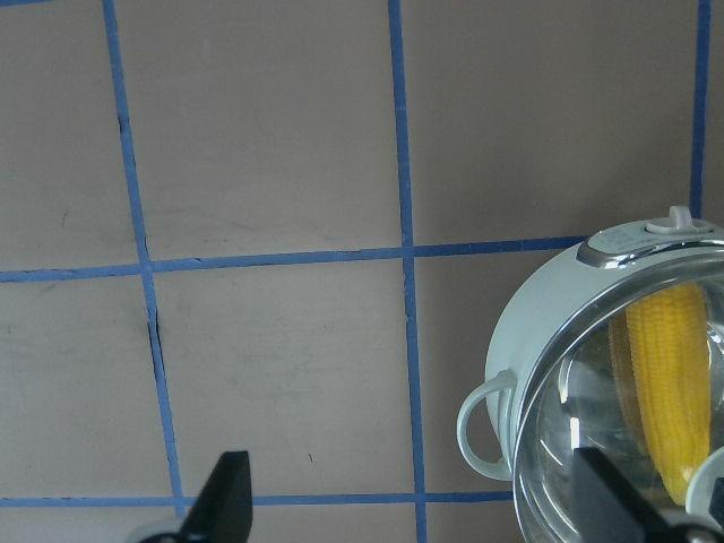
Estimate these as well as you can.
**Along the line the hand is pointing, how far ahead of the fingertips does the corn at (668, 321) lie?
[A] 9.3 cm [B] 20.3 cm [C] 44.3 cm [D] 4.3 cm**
[B]

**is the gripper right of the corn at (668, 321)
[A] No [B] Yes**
[A]

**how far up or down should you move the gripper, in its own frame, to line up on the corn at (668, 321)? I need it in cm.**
0.2 cm up.

